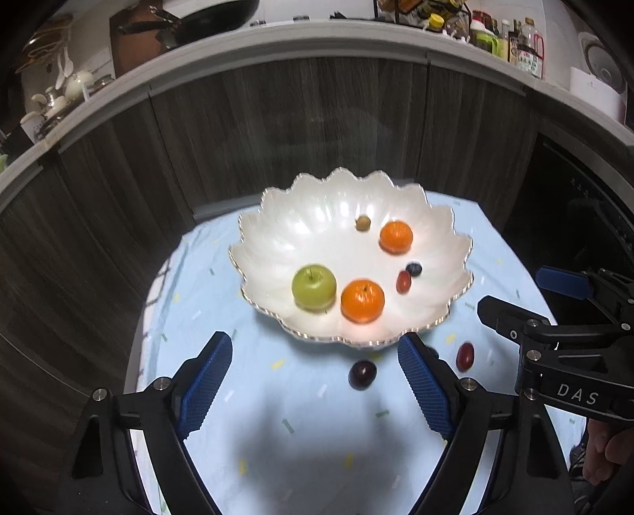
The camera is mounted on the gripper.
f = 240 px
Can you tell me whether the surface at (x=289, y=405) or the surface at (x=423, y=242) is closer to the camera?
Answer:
surface at (x=289, y=405)
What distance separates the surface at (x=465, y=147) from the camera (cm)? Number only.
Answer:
49.5
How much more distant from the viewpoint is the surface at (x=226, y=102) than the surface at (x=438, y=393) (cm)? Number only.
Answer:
31.4
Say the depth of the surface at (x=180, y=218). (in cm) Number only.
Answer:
56.6
